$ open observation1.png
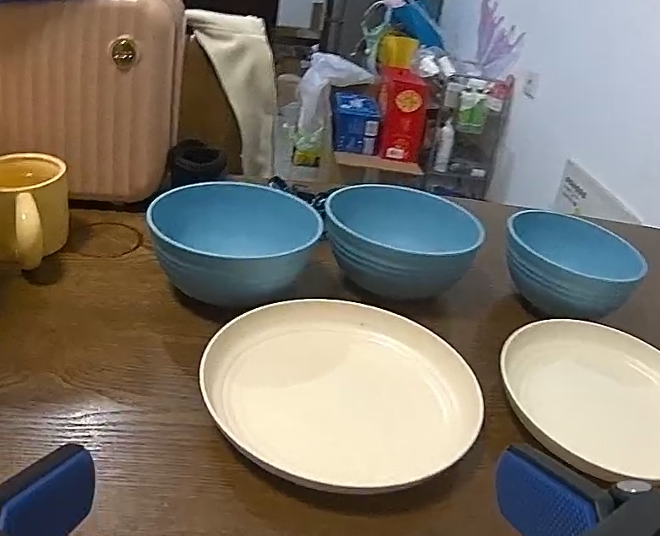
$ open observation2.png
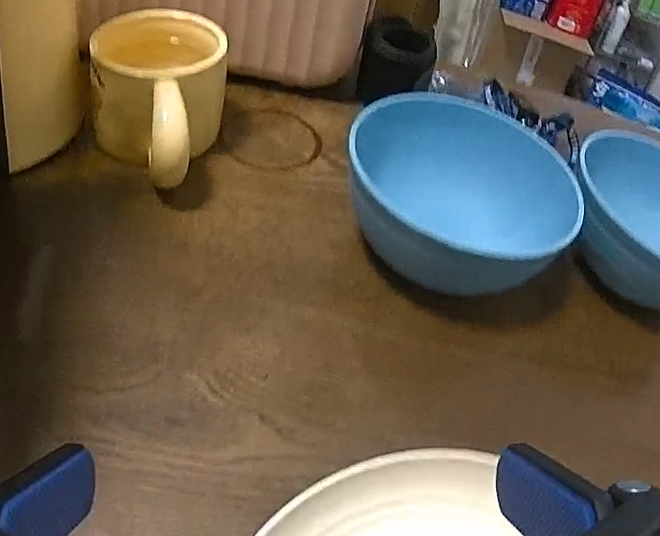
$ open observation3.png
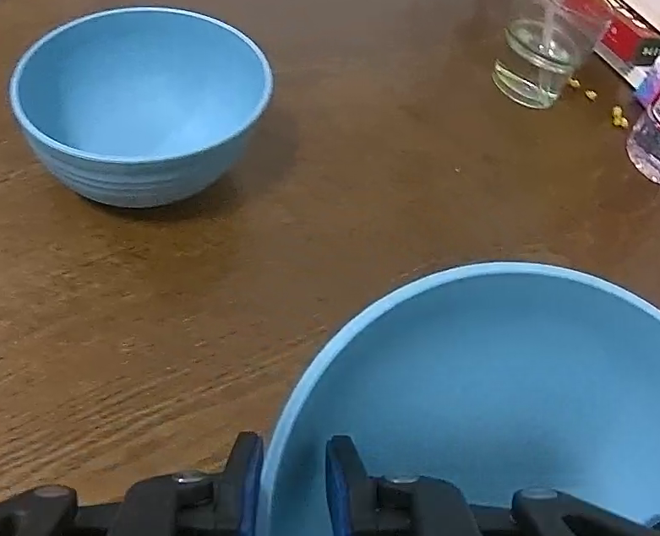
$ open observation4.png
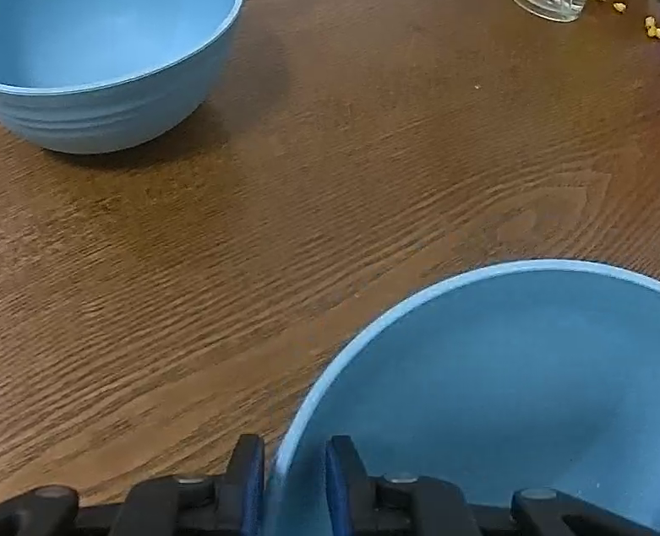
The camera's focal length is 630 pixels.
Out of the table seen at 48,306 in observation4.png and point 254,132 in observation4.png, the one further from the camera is point 254,132 in observation4.png.
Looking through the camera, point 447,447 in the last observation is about nineteen centimetres away.
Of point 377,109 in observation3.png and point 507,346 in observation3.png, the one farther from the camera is point 377,109 in observation3.png.
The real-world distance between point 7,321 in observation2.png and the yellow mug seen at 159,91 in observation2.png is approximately seventeen centimetres.
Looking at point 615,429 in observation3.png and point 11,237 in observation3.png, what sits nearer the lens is point 615,429 in observation3.png.
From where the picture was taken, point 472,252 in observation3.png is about forty centimetres away.
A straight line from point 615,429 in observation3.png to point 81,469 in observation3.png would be twenty-three centimetres long.
